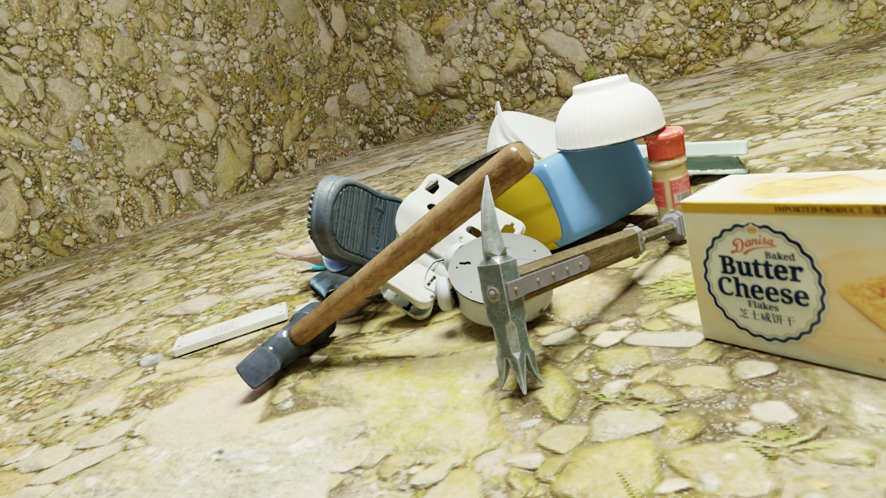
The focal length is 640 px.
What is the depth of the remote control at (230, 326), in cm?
76.8
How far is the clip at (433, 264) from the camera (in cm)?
66.7
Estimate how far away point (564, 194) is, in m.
0.745
